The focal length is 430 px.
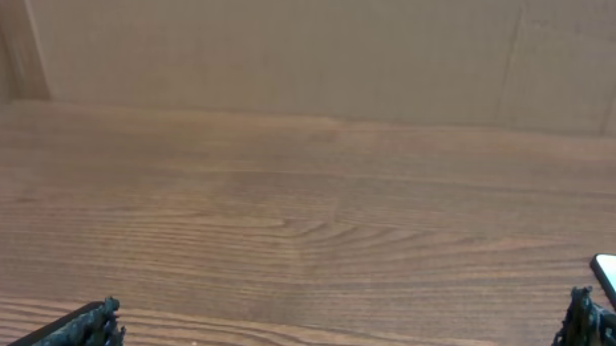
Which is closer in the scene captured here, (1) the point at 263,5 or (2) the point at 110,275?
(2) the point at 110,275

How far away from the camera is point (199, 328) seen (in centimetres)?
30.1

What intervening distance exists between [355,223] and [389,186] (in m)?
0.08

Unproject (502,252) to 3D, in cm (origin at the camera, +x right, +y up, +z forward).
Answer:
(16.9, -6.9, 36.5)

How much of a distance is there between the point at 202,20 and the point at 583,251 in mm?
521

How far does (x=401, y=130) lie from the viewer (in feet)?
1.91

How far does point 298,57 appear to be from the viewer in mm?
592

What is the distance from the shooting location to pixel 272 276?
0.34 meters

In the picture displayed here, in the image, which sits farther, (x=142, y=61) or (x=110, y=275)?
(x=142, y=61)

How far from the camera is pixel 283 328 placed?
299 mm

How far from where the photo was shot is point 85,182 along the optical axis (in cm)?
47.0

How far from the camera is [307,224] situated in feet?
1.32

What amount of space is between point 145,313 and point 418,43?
44.9 centimetres

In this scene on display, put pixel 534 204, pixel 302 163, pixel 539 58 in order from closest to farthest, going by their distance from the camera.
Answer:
pixel 534 204, pixel 302 163, pixel 539 58

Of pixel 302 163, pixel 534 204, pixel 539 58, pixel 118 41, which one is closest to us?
pixel 534 204

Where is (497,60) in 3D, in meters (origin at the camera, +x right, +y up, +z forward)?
(0.248, 0.148, 0.553)

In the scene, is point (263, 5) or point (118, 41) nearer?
point (263, 5)

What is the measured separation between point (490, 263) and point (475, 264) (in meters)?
0.01

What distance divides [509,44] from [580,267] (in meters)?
0.31

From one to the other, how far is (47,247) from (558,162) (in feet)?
1.78

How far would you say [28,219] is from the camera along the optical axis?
413 mm

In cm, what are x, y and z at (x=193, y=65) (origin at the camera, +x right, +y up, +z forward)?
(-16.2, 15.2, 62.0)

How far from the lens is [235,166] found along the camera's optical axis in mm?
500
